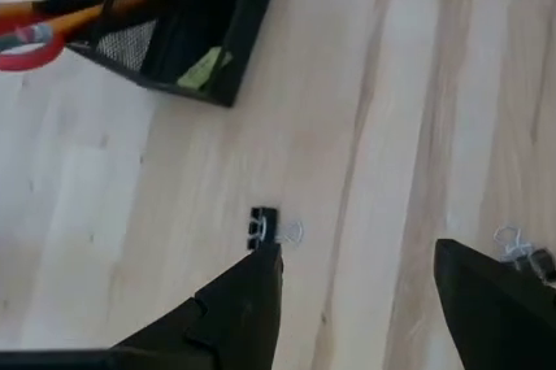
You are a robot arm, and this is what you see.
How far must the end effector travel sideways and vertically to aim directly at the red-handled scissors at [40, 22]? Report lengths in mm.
189 mm to the left; 60 mm up
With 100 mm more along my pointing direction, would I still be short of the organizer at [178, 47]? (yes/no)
yes
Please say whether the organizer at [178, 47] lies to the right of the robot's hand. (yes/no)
no
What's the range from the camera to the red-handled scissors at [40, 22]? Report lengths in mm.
268 mm
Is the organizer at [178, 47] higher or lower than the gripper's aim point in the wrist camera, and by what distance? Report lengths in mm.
41 mm up
